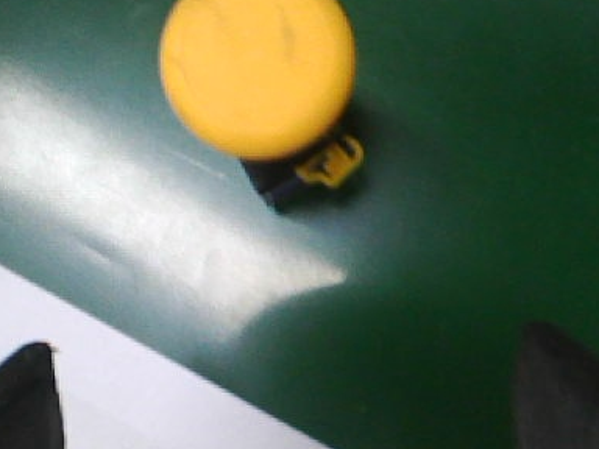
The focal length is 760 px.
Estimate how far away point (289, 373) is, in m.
0.208
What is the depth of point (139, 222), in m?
0.217
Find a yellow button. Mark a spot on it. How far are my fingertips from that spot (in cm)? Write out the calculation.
Where the fingertips would meet: at (293, 392), depth ≈ 11.7 cm
Yellow button: at (258, 60), depth ≈ 13.5 cm
Forward = object depth − fingertip depth = 13.5 − 11.7 = 1.8 cm
Right of the fingertips ≈ -0.6 cm
Down from the fingertips ≈ -5.4 cm
Total distance = √(forward² + right² + down²) = √(1.8² + (-0.6)² + (-5.4)²) = 5.7 cm
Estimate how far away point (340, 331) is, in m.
0.209
